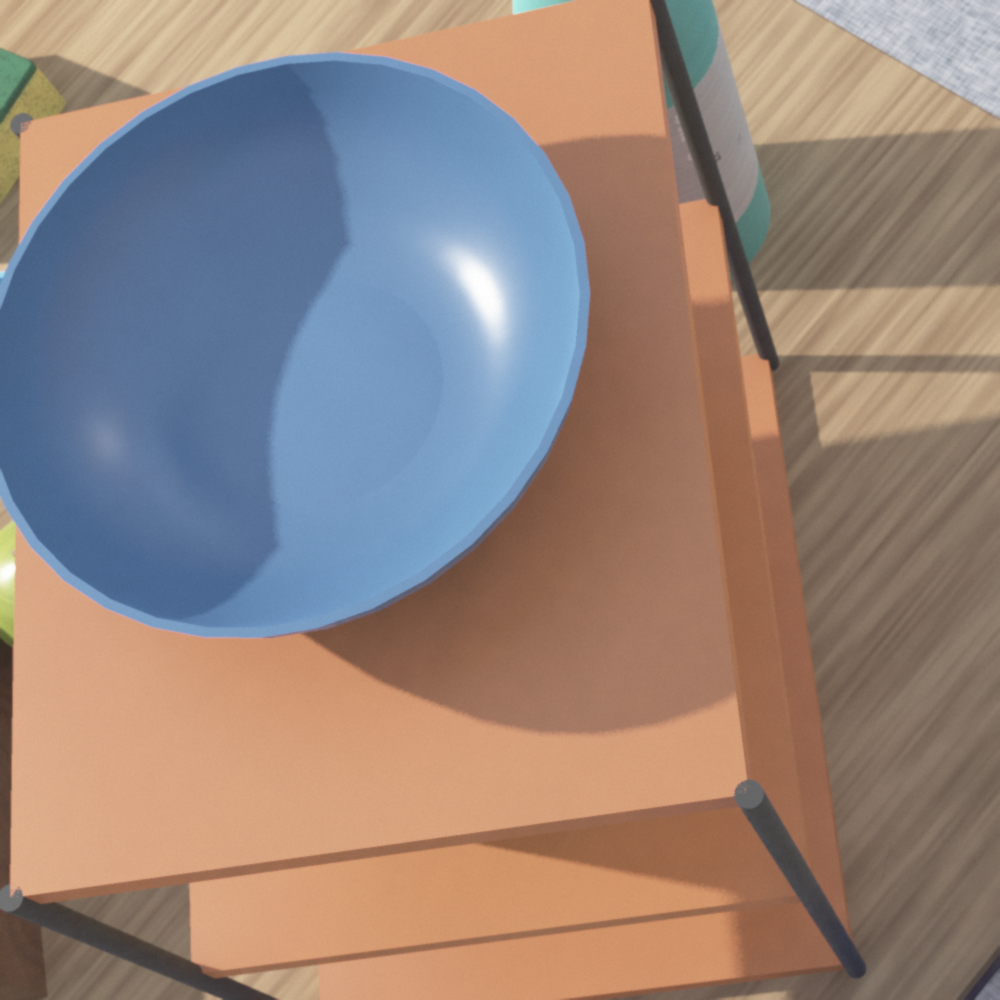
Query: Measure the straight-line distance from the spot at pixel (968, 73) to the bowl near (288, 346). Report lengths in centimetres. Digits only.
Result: 151.0
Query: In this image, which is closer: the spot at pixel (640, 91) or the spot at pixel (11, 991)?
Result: spot at pixel (640, 91)
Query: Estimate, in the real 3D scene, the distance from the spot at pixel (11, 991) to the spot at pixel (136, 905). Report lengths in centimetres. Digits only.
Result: 6.4
